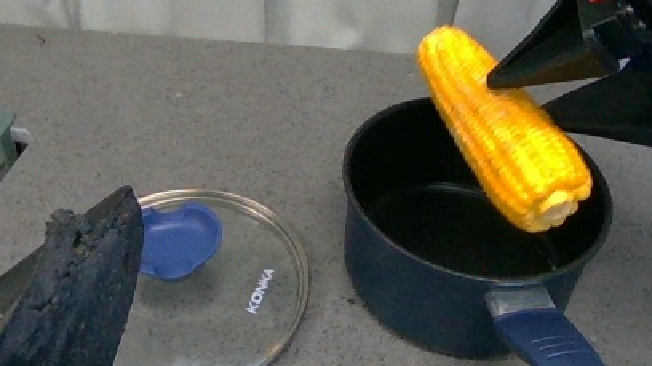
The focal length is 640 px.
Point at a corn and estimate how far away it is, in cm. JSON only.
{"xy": [531, 171], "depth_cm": 30.1}
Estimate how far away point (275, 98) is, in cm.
62.2
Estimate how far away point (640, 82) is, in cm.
30.3
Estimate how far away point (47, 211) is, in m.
0.481
